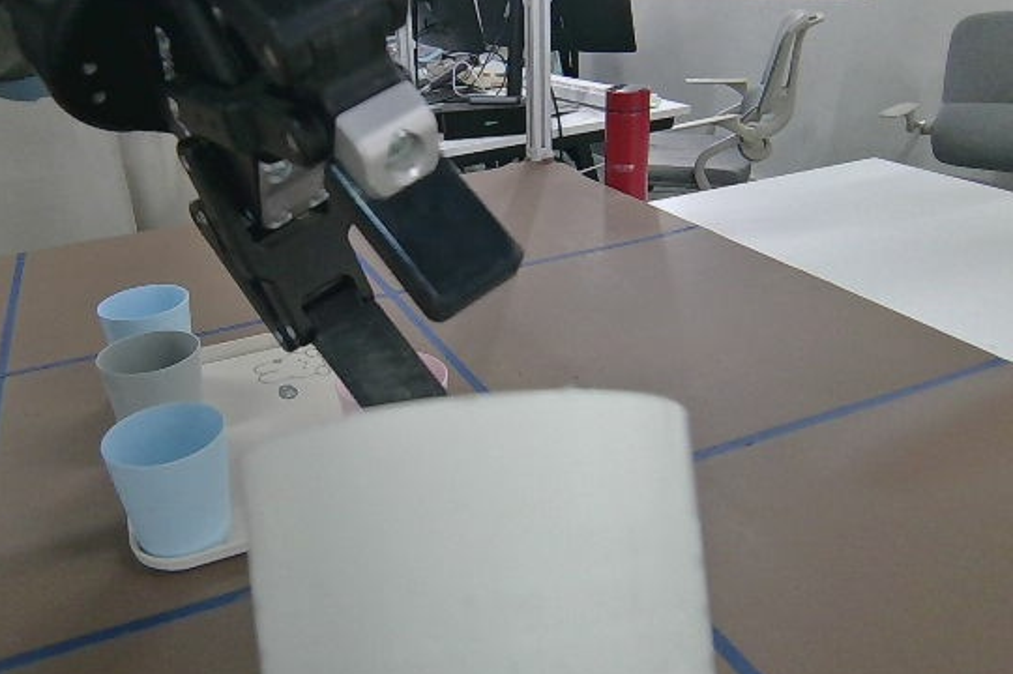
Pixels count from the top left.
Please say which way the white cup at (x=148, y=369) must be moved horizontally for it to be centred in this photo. right
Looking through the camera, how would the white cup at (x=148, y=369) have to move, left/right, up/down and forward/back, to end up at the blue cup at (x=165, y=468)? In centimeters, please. 6.3 right, 4.6 down, 17.2 back
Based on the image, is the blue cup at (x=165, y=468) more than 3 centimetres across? Yes
